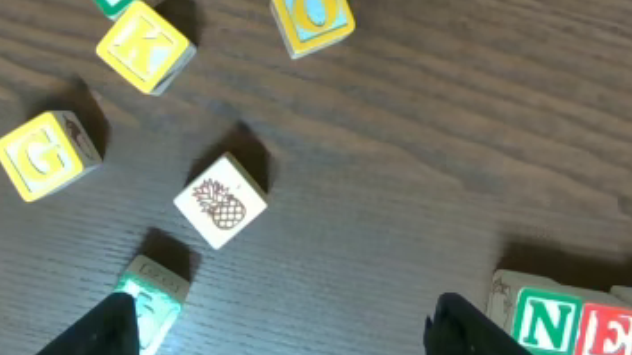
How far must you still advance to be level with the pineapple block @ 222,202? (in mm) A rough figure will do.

Roughly 140 mm

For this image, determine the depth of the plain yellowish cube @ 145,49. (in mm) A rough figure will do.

Roughly 250 mm

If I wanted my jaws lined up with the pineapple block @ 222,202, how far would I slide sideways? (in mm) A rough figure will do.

24 mm left

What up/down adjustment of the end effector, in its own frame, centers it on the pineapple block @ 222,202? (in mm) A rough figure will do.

70 mm down

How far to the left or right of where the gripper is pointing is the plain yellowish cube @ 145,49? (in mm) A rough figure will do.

57 mm left

